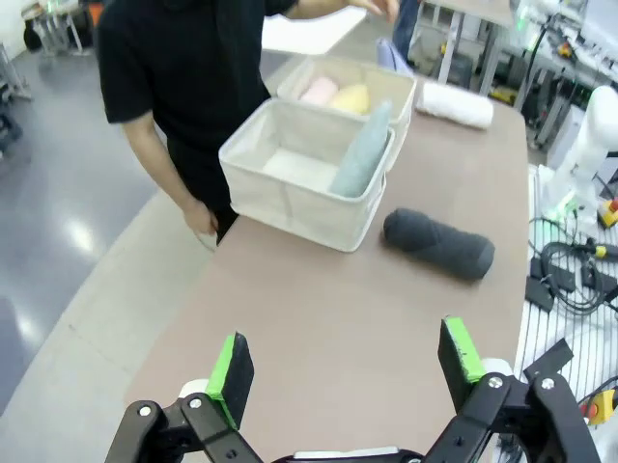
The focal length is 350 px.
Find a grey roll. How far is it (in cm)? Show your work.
Pixel: (440, 245)
Opposite edges: (429, 265), (444, 224)
Size in pixels = √((444 - 429)² + (265 - 224)²) = 44 px
Real size ≈ 7.9 cm
Depth = focal length · real size / size in pixels = 350 · 7.9 / 44 = 62.8 cm
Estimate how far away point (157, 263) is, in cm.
165.9
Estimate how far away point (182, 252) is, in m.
1.700
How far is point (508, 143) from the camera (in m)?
0.850
